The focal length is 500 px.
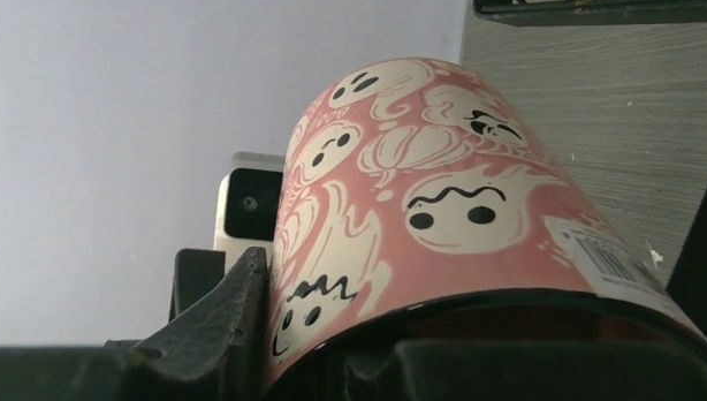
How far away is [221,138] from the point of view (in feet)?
2.187

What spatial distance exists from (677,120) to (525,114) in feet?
0.561

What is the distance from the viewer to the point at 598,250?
0.090m

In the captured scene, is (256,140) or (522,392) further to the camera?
(256,140)

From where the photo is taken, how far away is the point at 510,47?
588 mm

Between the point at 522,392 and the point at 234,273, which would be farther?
the point at 234,273

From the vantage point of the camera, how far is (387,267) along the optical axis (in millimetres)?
86

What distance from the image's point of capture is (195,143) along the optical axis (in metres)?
0.655

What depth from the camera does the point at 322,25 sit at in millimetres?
688

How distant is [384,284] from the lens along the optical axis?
3.30 inches

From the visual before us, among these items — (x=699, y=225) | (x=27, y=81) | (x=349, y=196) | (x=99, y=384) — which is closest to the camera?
(x=99, y=384)

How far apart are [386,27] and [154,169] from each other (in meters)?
0.381

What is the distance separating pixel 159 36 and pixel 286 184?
562 mm

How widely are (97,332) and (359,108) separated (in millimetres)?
665

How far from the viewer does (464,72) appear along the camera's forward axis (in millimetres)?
155

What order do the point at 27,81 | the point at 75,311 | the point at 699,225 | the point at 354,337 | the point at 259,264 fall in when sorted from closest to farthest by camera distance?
the point at 354,337
the point at 259,264
the point at 699,225
the point at 27,81
the point at 75,311

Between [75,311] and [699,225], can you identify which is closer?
[699,225]

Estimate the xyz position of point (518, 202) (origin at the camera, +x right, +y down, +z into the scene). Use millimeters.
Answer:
(30, 0, 96)

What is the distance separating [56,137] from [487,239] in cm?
65.1

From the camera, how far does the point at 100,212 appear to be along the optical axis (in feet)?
2.061

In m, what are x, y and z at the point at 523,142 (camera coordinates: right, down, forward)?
(0.039, -0.014, 0.122)

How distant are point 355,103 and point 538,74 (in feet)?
1.497

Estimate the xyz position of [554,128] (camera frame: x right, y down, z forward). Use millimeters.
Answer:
(196, -71, 516)
